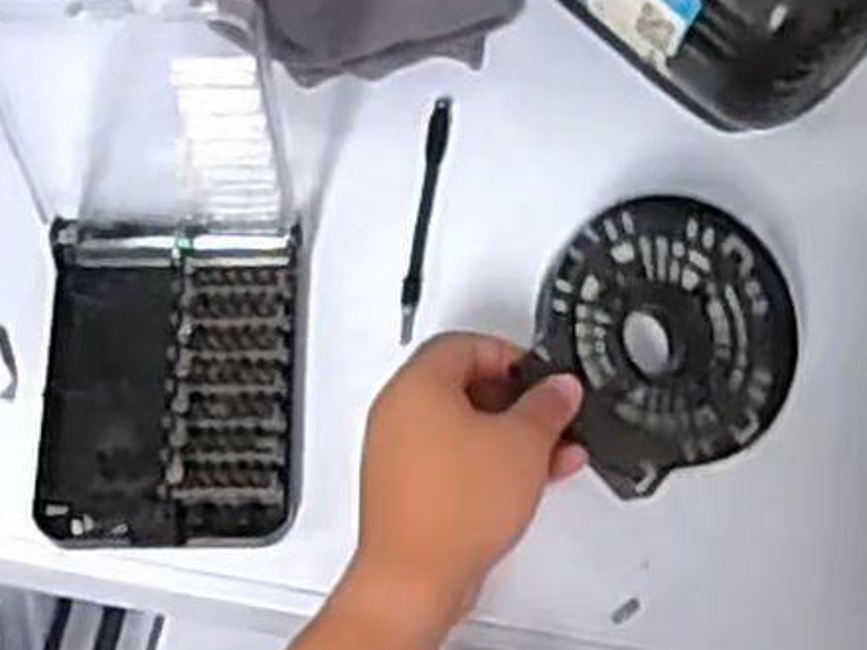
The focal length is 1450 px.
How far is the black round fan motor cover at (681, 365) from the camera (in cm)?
60.9
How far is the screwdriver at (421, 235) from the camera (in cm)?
67.4
